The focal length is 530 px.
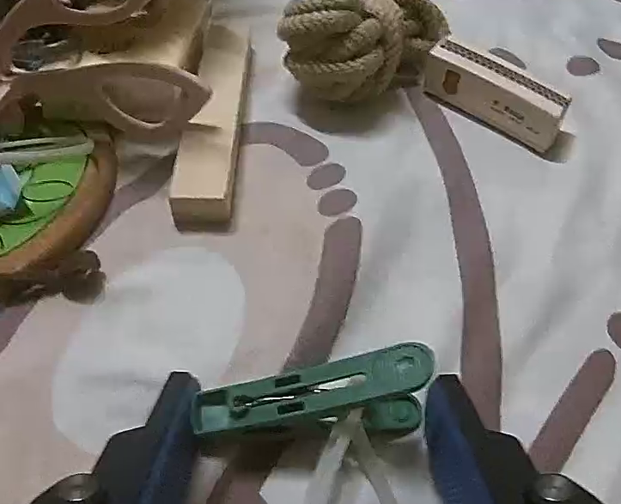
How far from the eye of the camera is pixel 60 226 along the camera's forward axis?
14.8 centimetres

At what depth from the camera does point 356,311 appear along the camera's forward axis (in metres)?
0.139

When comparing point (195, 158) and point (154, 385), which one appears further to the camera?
point (195, 158)

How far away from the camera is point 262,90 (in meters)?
0.194

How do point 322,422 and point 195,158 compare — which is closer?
point 322,422

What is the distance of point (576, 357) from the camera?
0.429 feet

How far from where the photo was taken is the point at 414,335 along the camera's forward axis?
13.5 cm

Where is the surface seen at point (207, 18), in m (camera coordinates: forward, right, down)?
(0.200, -0.042, -0.096)

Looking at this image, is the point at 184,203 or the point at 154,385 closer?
the point at 154,385

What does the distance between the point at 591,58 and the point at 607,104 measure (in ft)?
0.130

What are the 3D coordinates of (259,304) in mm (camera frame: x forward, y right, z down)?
(139, -13, 14)

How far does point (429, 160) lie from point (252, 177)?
0.060 meters

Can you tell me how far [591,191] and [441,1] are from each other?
0.138 metres

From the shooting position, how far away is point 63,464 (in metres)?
0.110

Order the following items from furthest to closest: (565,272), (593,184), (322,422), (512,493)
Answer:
(593,184), (565,272), (322,422), (512,493)

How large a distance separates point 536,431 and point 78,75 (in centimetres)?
17.1

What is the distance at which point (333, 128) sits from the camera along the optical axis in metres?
0.183

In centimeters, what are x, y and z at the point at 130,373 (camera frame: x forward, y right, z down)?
(12.6, -4.5, 3.1)

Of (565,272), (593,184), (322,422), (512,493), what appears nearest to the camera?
(512,493)

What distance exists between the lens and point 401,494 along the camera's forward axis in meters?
0.110

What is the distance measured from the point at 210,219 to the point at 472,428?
97 mm

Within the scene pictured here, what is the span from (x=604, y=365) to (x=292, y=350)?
86mm

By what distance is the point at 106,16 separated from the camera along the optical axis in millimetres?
143
